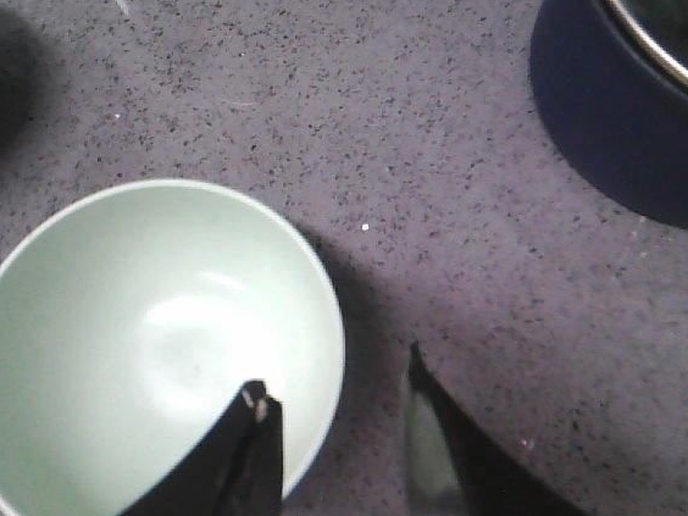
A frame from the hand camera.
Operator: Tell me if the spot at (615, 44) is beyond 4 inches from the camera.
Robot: Yes
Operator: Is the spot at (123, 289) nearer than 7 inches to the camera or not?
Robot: No
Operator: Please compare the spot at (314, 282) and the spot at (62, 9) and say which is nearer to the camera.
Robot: The spot at (314, 282)
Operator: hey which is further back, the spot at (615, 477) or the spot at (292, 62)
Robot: The spot at (292, 62)
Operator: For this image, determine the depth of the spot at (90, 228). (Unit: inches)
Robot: 8.6 inches
